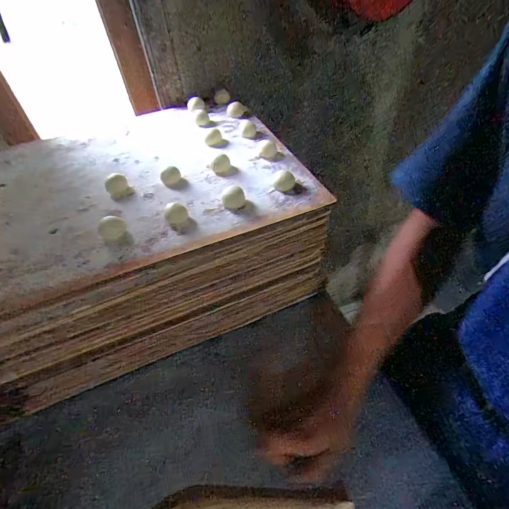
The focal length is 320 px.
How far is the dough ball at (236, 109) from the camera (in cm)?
63.4
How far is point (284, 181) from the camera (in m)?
0.450
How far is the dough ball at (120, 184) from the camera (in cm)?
48.3
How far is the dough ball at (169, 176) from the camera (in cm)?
49.0
